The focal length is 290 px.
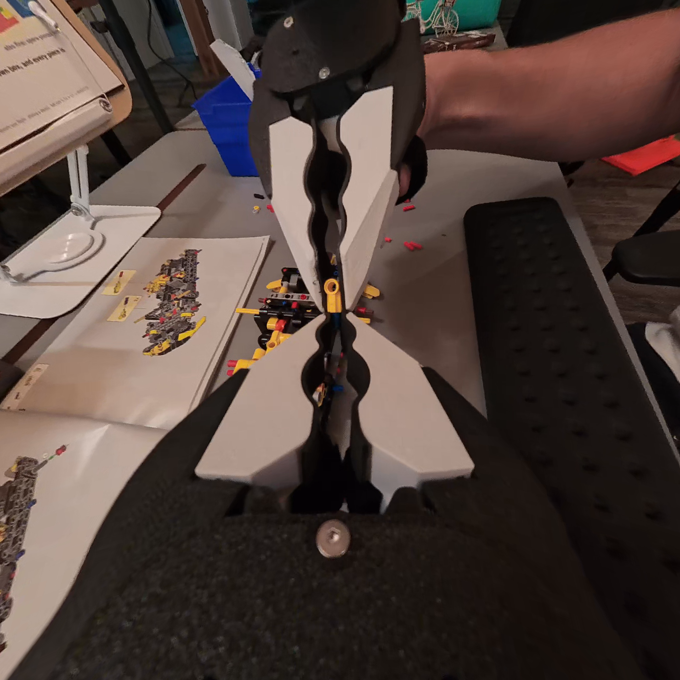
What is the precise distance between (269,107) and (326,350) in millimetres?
133

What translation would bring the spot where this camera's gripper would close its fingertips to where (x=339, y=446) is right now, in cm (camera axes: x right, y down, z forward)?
(0.0, 9.6, 6.6)

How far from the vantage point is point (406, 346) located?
26.5cm

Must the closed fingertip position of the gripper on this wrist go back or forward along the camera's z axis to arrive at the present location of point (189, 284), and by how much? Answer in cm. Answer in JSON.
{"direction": "forward", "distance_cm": 18.5}

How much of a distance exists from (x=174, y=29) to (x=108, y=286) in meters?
6.06

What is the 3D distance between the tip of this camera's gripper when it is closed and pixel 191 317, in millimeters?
223

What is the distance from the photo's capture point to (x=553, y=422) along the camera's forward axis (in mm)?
194

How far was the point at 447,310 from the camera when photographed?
0.28 m

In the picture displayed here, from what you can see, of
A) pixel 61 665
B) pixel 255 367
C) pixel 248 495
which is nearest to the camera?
pixel 61 665

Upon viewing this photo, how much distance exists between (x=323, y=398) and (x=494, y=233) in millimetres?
264

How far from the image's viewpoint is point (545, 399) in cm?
20.3

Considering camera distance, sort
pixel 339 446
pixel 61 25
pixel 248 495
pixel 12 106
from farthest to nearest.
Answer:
pixel 61 25 → pixel 12 106 → pixel 339 446 → pixel 248 495

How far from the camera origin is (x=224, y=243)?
1.241 ft

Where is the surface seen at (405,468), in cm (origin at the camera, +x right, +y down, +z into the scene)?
(1.5, 2.9, 6.5)

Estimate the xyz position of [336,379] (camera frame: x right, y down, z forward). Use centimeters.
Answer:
(-0.3, 3.5, 25.2)

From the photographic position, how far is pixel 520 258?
0.29 meters

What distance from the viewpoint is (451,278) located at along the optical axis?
309 millimetres

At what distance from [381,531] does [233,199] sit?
50.0 cm

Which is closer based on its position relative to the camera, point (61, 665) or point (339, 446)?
point (61, 665)

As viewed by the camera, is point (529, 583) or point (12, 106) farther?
point (12, 106)

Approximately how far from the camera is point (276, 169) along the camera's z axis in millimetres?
146

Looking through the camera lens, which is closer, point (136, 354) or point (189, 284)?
point (136, 354)

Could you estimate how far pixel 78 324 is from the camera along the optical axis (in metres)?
0.31

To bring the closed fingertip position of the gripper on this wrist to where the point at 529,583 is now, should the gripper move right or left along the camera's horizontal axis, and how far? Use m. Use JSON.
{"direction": "right", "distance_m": 0.030}

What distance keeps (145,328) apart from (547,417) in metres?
0.37

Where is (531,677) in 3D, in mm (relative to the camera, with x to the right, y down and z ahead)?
(25, 43, 37)

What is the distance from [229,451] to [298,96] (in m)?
0.17
